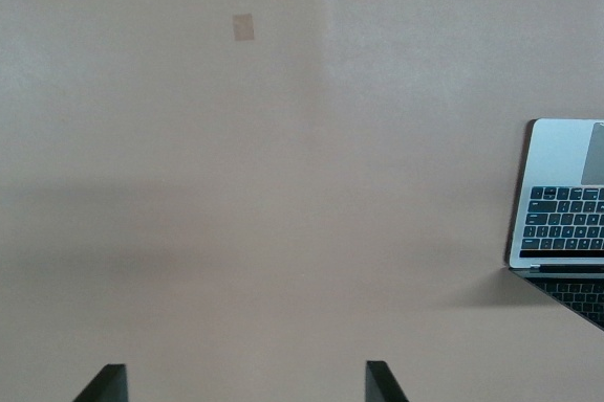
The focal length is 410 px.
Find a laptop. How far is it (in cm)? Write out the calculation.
Location: (556, 249)
Endpoints: (556, 119), (556, 298)
Size in the image = 298 - 119 = 179 px
Real size: about 23.4 cm
Depth = focal length * real size / size in the image = 410 * 23.4 / 179 = 53.6 cm
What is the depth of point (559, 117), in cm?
53.7
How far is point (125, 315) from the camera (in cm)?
57.9
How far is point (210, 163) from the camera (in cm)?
53.1
